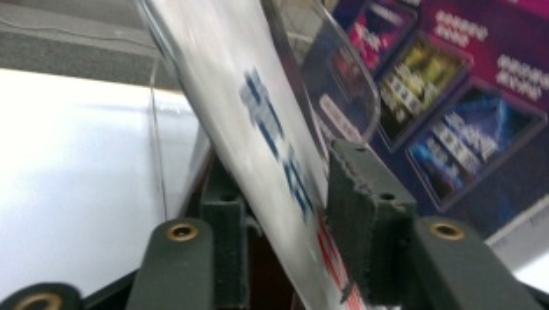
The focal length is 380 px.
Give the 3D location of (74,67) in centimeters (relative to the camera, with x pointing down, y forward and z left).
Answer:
(-30.4, 127.9, 69.4)

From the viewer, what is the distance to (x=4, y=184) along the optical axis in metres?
0.218

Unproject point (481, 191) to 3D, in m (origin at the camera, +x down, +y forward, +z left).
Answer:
(0.019, 0.204, -0.108)

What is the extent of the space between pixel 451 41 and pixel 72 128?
0.252 metres

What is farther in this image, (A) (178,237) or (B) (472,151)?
(B) (472,151)

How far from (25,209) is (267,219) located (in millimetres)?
192

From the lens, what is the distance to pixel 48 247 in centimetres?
20.4

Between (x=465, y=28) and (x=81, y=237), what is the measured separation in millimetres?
245

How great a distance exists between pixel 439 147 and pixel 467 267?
17.2cm

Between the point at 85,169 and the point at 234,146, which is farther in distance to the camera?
the point at 85,169

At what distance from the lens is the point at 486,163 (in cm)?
20.2

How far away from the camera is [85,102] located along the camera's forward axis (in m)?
0.286

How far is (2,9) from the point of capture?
132.4cm

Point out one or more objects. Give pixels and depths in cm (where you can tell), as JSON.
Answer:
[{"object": "clear plastic divider", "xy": [344, 83]}, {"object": "magazine", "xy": [256, 135]}, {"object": "purple book cover", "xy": [483, 65], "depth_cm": 20.2}]

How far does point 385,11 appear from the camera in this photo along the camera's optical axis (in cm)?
25.1

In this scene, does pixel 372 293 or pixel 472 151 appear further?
pixel 472 151

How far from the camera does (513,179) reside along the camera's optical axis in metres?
0.192

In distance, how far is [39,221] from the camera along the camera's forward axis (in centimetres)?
21.2
